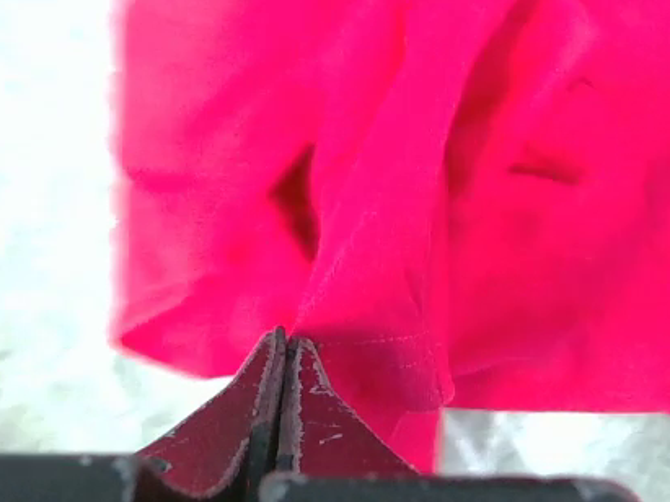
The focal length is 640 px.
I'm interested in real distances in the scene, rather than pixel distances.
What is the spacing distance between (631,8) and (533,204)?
0.246ft

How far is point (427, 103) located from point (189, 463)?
0.169 m

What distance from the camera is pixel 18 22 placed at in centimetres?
29.7

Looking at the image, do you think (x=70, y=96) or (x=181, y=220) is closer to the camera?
(x=181, y=220)

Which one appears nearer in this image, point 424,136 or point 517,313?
point 424,136

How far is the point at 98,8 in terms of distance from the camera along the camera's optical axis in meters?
0.289

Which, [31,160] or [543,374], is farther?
[31,160]

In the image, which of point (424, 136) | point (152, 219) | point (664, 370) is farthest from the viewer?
point (152, 219)

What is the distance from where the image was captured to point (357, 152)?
22.8 centimetres

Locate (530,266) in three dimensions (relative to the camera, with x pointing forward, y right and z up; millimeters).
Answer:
(238, 72, -6)

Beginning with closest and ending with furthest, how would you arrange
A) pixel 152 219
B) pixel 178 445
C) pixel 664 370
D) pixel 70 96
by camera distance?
pixel 178 445 < pixel 664 370 < pixel 152 219 < pixel 70 96

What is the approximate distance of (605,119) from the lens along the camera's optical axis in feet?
0.763

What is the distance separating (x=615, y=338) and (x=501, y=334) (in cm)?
4.3

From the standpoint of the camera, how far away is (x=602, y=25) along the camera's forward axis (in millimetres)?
228

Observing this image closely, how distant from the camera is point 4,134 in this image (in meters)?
0.299

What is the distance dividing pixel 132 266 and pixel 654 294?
20.6 centimetres

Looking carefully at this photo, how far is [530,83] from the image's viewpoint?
230mm

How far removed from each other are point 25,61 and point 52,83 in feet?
0.061

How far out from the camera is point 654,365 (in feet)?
0.781

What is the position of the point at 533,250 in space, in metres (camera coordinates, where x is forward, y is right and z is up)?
(0.238, 0.073, 0.000)

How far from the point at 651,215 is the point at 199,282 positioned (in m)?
0.170

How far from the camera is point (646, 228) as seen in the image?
9.30 inches

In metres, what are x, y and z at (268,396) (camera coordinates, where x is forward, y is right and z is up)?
(0.102, -0.011, -0.024)
